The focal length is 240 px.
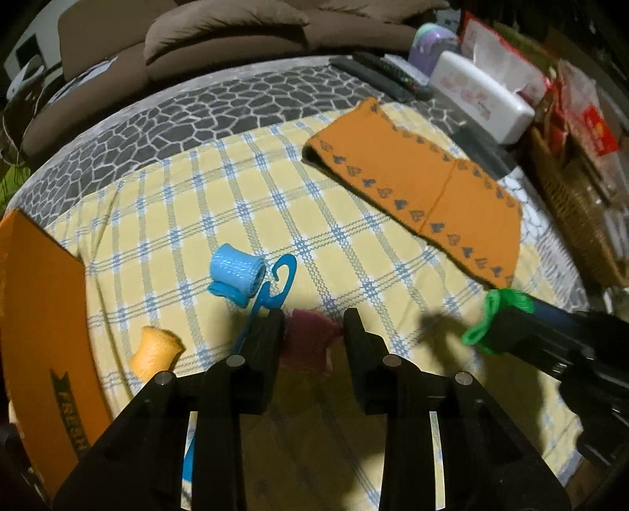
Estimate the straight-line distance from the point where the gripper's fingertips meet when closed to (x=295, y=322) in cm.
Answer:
1.8

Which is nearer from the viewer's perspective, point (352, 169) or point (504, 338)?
point (504, 338)

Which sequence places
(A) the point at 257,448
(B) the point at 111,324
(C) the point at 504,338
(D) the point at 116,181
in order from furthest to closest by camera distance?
(D) the point at 116,181
(B) the point at 111,324
(A) the point at 257,448
(C) the point at 504,338

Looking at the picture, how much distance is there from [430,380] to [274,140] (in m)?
0.227

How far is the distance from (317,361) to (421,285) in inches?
3.85

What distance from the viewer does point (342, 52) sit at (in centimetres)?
72.0

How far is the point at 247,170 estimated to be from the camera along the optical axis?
7.78 inches

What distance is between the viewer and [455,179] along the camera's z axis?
200mm

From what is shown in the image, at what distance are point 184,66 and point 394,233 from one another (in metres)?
0.803

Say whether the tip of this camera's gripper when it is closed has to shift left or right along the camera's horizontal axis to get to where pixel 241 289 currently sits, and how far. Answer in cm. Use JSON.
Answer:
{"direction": "left", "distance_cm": 4.1}

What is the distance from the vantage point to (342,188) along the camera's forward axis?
7.77 inches

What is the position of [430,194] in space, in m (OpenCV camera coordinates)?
(0.103, -0.051, 0.191)

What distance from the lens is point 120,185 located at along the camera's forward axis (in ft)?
0.598

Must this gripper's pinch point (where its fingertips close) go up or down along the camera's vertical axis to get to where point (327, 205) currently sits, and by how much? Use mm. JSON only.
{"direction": "up", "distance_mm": 72}

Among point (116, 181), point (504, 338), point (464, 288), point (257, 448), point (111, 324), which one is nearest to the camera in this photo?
point (504, 338)

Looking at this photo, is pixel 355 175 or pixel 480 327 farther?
pixel 355 175

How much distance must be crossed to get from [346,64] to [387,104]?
138 mm

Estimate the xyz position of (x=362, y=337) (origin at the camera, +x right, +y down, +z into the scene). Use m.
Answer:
(0.020, 0.035, 0.094)

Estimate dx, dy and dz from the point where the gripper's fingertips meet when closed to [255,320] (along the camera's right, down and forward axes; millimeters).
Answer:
(-36, 7, 14)

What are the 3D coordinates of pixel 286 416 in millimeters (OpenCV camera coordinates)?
(-15, 96, 120)

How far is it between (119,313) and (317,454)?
0.547ft

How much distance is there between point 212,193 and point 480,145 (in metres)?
0.345

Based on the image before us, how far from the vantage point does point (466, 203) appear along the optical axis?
7.41 inches

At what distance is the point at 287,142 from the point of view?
0.710 ft

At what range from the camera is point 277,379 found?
0.130 metres

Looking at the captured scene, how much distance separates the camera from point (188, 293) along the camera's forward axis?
148 millimetres
